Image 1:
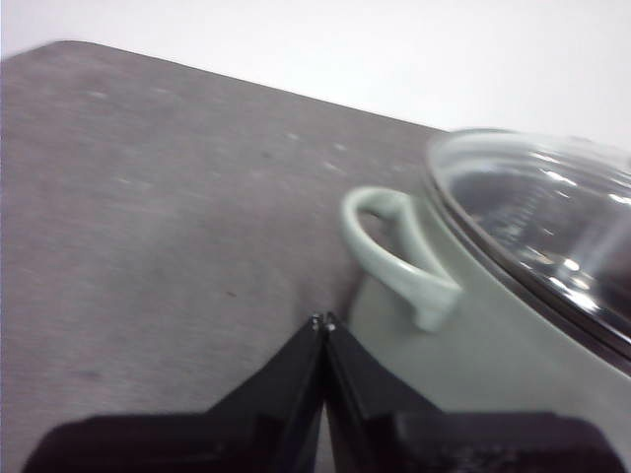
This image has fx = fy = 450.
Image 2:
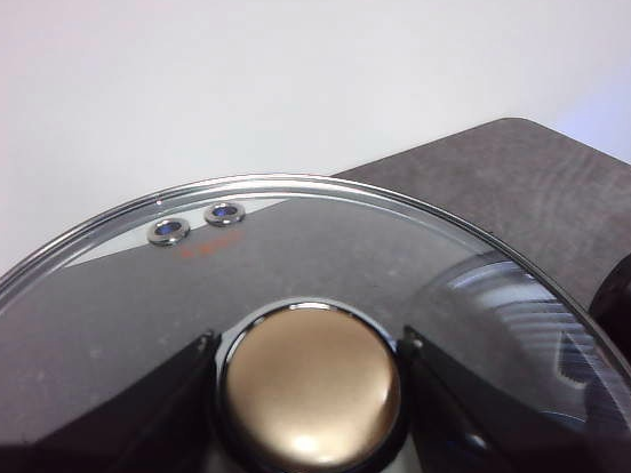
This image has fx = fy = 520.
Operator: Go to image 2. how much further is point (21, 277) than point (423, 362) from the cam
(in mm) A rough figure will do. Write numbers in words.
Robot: Eighty-five millimetres.
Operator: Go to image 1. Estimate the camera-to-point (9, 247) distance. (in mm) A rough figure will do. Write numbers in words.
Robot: Two hundred ninety-three millimetres.
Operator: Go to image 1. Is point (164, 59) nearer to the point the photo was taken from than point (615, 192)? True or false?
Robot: False.
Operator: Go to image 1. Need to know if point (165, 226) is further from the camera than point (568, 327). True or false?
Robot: True.
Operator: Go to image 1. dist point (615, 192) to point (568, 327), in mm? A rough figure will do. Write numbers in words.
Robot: Two hundred six millimetres.
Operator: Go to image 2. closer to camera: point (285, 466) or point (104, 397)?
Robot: Point (285, 466).
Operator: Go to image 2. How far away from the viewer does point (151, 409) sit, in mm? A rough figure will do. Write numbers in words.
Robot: Eighty-nine millimetres.
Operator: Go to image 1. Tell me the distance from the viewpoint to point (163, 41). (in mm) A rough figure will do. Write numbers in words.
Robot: Seven hundred two millimetres.
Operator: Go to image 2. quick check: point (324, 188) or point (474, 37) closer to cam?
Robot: Point (324, 188).
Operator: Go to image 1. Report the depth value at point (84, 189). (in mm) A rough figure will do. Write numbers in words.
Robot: Three hundred sixty-seven millimetres.
